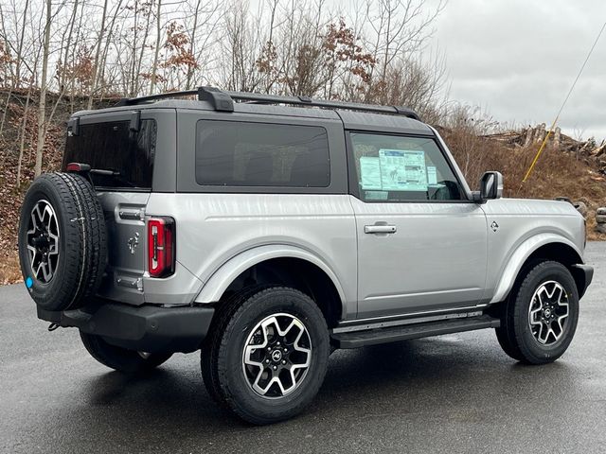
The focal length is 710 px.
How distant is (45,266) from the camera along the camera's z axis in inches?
171

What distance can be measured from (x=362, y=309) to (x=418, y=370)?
120 centimetres

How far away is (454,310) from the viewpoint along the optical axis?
217 inches

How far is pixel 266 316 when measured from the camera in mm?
4355

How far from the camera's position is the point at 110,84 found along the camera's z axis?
52.7 feet

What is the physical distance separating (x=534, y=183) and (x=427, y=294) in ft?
72.8

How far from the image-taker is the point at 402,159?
530cm

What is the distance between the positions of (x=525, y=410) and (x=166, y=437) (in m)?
2.33

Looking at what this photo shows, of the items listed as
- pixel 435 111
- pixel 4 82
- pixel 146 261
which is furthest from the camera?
pixel 435 111

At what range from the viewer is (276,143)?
4.65 meters

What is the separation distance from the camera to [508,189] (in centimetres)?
2531

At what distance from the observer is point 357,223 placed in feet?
15.8

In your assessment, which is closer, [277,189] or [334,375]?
[277,189]

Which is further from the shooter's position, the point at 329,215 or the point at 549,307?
the point at 549,307

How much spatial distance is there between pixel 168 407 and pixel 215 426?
1.73 ft

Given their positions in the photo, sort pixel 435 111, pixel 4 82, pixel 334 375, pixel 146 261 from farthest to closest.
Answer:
1. pixel 435 111
2. pixel 4 82
3. pixel 334 375
4. pixel 146 261

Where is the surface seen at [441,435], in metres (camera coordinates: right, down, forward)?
(0.82, 1.23, 4.21)

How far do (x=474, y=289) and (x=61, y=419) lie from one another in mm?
3112

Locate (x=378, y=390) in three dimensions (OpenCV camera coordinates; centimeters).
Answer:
(55, 119, 521)

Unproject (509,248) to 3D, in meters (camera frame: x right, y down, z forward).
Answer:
(1.66, 0.17, 5.71)

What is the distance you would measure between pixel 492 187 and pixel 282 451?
8.62 feet

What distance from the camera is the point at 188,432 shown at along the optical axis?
4.27 metres

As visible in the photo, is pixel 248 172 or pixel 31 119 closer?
pixel 248 172
